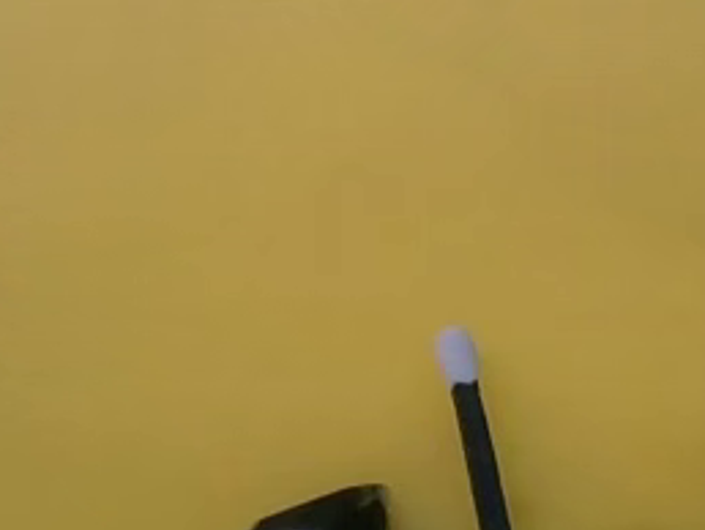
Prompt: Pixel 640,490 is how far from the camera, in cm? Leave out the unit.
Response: 10.0

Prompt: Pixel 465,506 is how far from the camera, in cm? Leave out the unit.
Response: 9.7

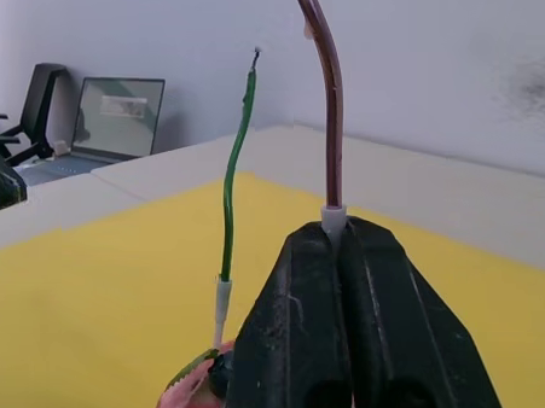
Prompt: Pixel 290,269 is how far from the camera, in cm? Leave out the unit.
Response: 7.5

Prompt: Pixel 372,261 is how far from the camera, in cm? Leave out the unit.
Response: 7.6

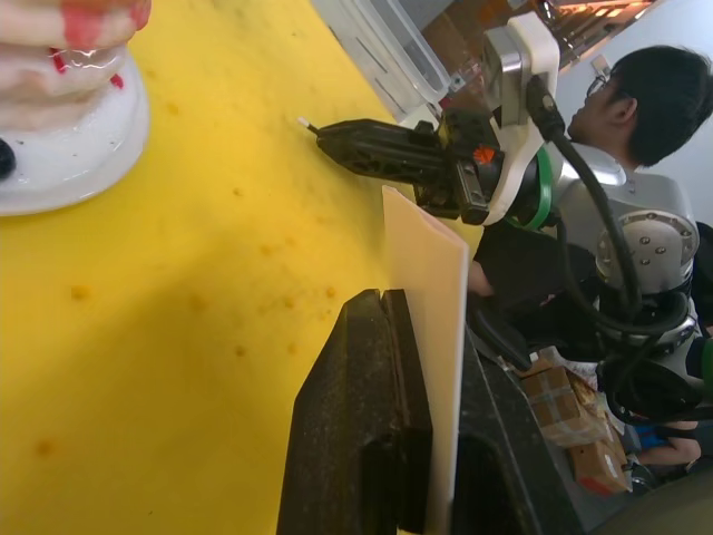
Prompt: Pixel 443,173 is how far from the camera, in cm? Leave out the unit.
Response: 23.6

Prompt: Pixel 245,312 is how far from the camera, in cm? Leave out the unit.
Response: 14.6

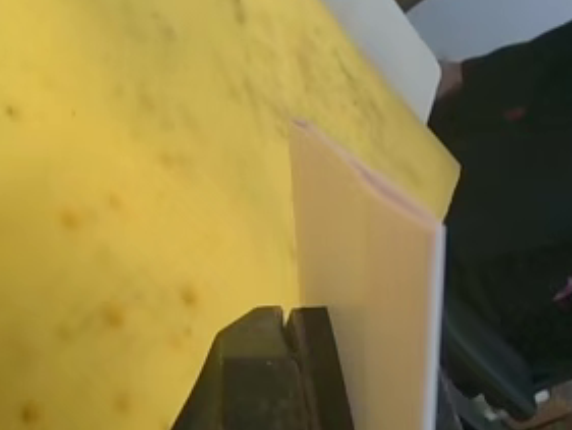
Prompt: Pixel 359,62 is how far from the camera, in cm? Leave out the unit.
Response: 37.4

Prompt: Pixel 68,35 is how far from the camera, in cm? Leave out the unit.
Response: 19.7

